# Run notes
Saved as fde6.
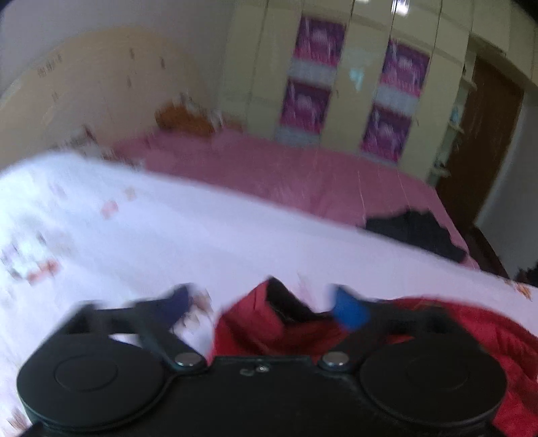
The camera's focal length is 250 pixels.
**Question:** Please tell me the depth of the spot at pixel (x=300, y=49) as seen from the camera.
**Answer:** 1.60 m

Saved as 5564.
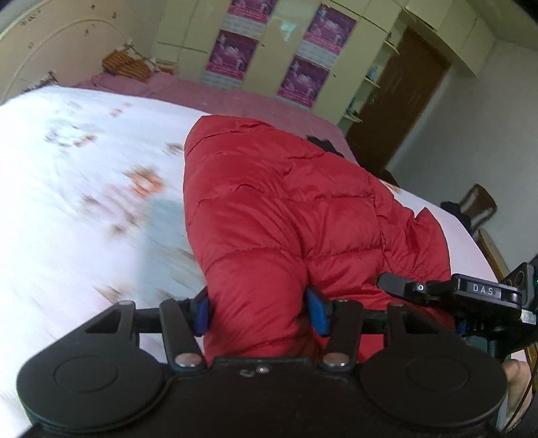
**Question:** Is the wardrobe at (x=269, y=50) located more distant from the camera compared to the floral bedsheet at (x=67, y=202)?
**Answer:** Yes

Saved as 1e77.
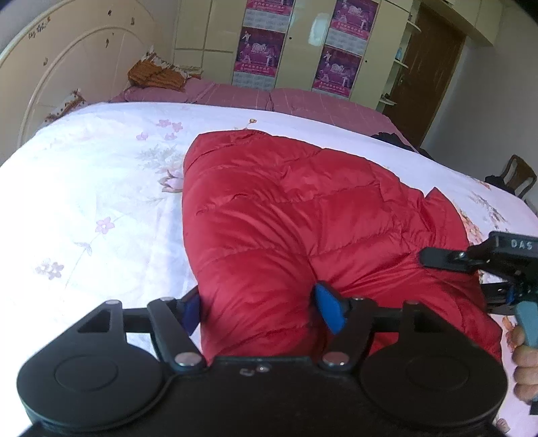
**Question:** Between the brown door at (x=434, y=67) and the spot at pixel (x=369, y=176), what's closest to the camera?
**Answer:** The spot at pixel (x=369, y=176)

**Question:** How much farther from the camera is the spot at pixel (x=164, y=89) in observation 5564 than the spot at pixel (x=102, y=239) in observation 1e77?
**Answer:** 1.16 m

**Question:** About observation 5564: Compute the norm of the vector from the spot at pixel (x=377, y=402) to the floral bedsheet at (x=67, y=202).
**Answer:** 0.37 m

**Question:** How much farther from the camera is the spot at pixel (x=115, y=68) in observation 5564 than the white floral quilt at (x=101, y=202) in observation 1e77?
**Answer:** 0.90 m

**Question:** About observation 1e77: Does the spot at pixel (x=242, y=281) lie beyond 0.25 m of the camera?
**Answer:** No

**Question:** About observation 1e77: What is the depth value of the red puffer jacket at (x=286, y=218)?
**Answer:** 0.17 m

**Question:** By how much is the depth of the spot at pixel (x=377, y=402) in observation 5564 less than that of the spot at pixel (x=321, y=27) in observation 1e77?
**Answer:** 1.52 m

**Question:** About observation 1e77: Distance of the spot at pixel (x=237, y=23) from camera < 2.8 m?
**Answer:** Yes

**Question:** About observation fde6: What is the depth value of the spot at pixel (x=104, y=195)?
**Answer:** 0.32 m

